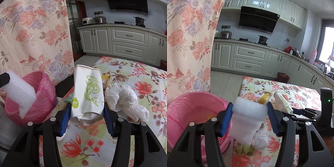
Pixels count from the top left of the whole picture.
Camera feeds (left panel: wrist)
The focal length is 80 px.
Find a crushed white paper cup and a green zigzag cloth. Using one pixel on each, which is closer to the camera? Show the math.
Crushed white paper cup: pixel (87, 92), depth ≈ 11.3 cm
Green zigzag cloth: pixel (68, 98), depth ≈ 22.8 cm
Depths: 11.3 < 22.8
Closer to the camera: crushed white paper cup
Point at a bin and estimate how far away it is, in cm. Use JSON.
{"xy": [45, 87], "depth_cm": 22.4}
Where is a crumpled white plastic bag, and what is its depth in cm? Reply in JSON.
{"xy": [124, 98], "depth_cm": 17.3}
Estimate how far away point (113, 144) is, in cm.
13.8
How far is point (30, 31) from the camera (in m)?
0.281
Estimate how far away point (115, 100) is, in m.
0.173
